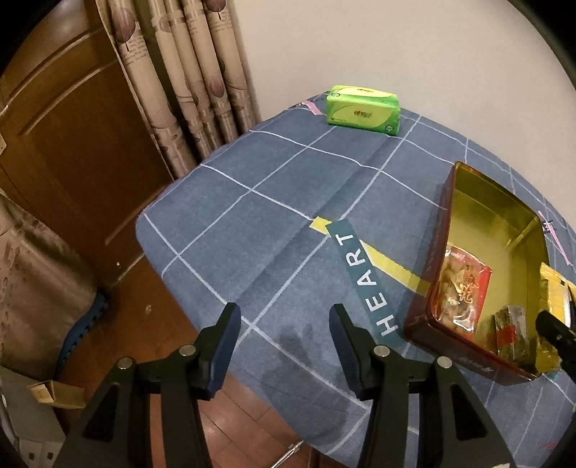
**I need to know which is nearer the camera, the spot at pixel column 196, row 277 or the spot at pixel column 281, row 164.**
The spot at pixel column 196, row 277 is closer to the camera.

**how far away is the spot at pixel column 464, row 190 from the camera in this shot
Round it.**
Close to 23 cm.

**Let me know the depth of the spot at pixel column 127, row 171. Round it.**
Its depth is about 63 cm.

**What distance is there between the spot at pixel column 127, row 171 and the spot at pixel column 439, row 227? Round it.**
Straight line: 91 cm.

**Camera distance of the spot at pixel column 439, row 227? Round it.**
Around 19 cm.

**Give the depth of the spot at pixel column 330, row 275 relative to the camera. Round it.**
I'd estimate 20 cm.

